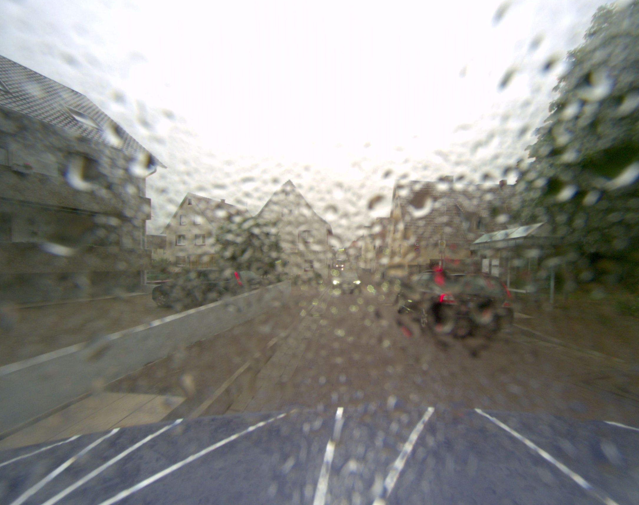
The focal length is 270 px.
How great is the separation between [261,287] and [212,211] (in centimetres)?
2971

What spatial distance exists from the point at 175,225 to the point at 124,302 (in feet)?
87.6

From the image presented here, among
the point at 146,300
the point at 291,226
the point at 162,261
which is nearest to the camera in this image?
the point at 146,300

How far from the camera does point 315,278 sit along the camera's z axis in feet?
84.5

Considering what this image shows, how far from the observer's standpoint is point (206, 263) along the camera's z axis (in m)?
31.5

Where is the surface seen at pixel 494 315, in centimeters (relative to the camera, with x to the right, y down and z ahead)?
(347, 125, 495)

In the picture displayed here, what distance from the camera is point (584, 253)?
60.3ft

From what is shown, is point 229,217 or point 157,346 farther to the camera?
point 229,217

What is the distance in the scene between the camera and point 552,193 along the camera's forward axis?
8.74 metres

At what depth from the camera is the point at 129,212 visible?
14.6 metres

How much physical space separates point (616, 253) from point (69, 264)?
32017mm

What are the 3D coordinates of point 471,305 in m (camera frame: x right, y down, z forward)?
(3.03, 1.05, 5.02)

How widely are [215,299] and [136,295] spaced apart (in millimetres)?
8822

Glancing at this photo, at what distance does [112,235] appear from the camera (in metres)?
15.8

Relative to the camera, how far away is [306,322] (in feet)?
26.7

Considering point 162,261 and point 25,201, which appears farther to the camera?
point 162,261

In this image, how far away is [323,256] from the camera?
86.6ft

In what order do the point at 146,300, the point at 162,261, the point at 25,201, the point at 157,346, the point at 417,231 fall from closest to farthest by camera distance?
the point at 157,346, the point at 25,201, the point at 146,300, the point at 417,231, the point at 162,261

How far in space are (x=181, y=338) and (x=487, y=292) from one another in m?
5.60

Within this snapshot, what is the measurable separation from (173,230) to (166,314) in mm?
30934

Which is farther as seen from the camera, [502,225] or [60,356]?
[502,225]

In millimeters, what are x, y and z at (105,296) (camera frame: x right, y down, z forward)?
(-11101, 2340, 14929)

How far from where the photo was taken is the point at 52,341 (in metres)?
6.73
